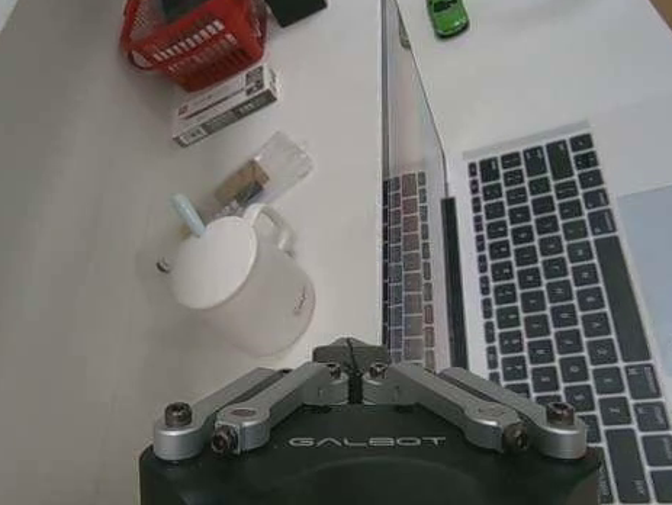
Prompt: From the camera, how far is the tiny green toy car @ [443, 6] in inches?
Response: 24.4 inches.

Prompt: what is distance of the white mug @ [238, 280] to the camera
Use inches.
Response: 16.7 inches.

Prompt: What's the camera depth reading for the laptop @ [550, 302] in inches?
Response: 15.7 inches.

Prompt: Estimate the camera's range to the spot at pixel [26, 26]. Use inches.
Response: 23.1 inches.

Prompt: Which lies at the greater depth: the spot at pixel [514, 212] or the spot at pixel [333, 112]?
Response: The spot at pixel [333, 112].

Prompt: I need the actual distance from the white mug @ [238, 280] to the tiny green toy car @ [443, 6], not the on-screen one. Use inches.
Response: 15.8 inches.

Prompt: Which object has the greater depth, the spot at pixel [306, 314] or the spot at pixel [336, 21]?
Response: The spot at pixel [336, 21].

